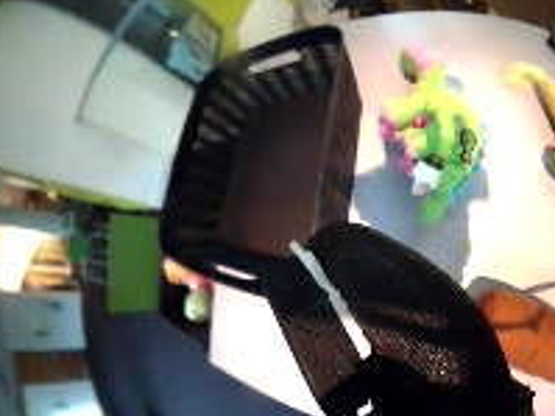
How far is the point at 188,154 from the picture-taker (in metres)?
0.372

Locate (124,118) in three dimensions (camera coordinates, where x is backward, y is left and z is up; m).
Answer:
(-1.567, 1.367, 0.804)

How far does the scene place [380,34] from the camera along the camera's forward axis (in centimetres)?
32.6

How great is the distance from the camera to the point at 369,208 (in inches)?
11.63

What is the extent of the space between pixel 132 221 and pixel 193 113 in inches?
24.98

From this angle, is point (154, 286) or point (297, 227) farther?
point (154, 286)

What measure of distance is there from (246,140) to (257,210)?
0.160 meters

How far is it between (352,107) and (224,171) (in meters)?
0.276

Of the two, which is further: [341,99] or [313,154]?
[313,154]

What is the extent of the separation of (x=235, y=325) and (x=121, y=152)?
1.908 meters

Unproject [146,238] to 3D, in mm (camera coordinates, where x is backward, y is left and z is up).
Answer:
(-795, 538, -129)

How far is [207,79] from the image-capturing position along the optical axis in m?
0.374

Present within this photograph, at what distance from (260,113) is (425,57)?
0.326m

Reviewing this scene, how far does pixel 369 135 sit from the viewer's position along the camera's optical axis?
31.4 centimetres

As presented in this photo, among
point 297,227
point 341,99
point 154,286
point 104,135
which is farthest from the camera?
point 104,135

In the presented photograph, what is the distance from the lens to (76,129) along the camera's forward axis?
125.3 cm

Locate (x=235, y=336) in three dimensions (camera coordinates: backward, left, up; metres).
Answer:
(-0.386, 0.080, -0.256)

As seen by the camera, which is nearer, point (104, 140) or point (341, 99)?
point (341, 99)

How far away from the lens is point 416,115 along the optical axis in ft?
0.754

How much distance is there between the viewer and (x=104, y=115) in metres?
1.424

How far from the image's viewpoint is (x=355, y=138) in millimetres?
299

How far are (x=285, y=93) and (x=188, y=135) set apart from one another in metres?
0.207

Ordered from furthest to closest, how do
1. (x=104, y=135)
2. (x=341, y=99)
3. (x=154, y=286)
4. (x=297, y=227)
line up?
(x=104, y=135) → (x=154, y=286) → (x=297, y=227) → (x=341, y=99)
